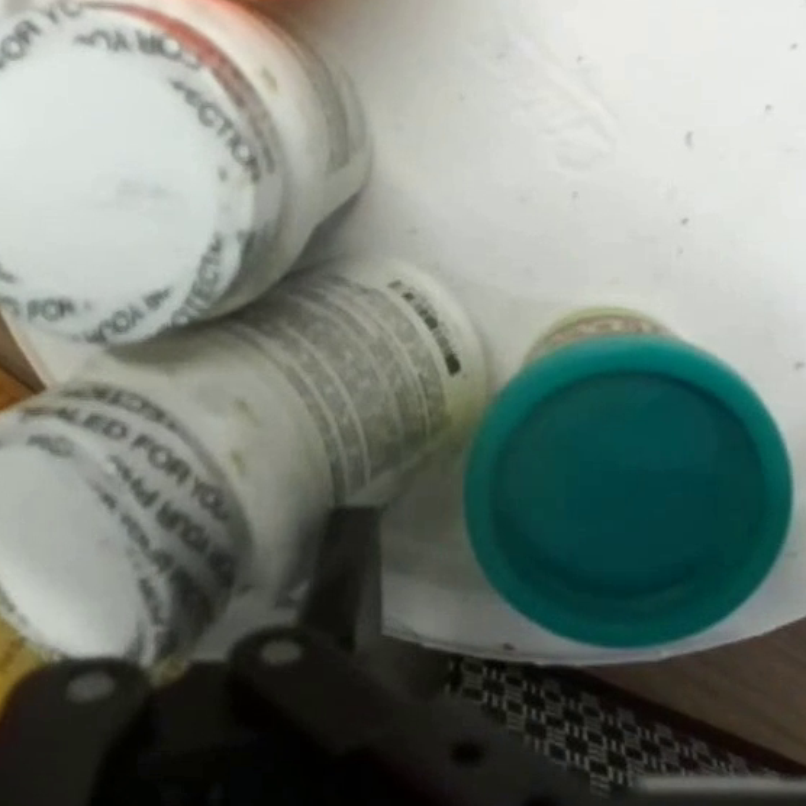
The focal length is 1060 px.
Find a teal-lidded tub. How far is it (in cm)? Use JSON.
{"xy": [629, 495], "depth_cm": 16.6}
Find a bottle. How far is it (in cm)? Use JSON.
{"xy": [231, 451], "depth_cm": 13.4}
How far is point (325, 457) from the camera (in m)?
0.152
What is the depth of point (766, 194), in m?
0.202
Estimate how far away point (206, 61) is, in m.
0.122
